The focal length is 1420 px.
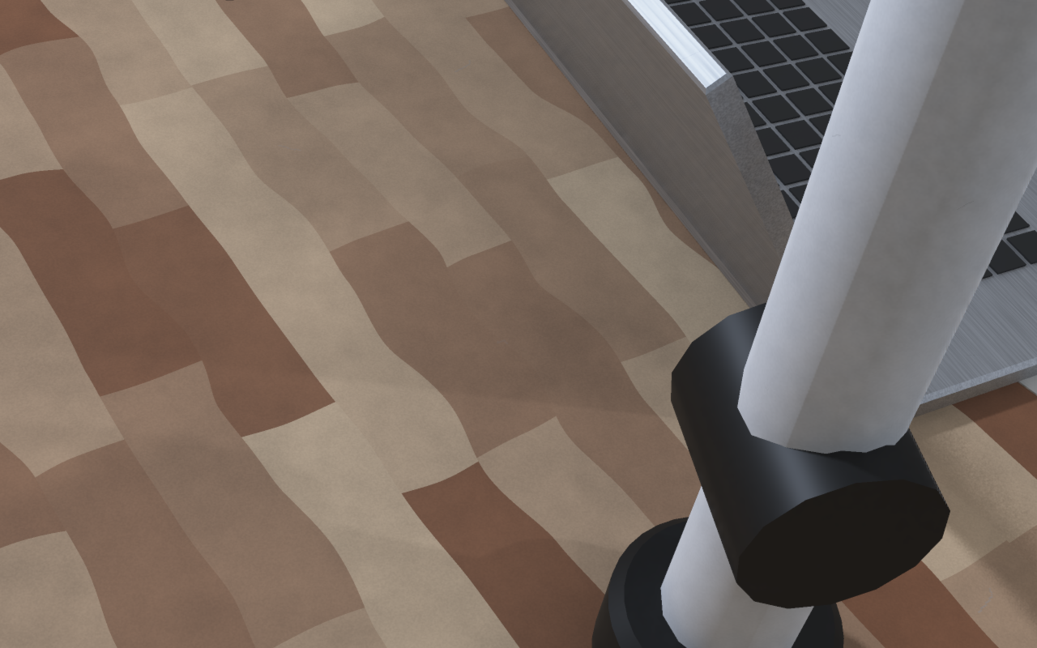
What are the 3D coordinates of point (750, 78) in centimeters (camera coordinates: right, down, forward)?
(10.8, -11.4, 65.7)

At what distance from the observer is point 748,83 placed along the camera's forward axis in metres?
0.654

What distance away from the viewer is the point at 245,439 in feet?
1.595

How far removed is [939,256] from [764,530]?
8.4 centimetres

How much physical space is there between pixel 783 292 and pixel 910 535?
0.253 feet

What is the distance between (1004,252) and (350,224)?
10.78 inches

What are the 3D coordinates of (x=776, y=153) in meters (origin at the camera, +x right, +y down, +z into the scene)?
(0.113, -0.075, 0.621)

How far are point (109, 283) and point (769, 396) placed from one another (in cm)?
28.4

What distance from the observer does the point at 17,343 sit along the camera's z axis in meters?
0.500

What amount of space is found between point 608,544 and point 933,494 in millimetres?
156

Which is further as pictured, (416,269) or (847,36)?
(847,36)

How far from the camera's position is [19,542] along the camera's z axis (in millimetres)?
445

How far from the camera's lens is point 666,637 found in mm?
415

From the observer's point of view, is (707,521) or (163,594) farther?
(163,594)

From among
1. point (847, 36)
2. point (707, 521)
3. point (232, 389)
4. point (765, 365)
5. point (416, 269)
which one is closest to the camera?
point (765, 365)

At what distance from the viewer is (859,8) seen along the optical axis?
71.5cm

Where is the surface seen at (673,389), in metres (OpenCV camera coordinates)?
(0.042, 0.018, 0.387)

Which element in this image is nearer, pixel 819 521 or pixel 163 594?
pixel 819 521

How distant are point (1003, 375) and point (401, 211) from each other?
24.6 centimetres

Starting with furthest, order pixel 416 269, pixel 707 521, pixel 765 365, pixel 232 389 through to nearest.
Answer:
pixel 416 269 → pixel 232 389 → pixel 707 521 → pixel 765 365

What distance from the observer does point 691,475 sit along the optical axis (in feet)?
1.656

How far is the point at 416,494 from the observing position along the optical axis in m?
0.481

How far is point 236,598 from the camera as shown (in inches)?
17.43
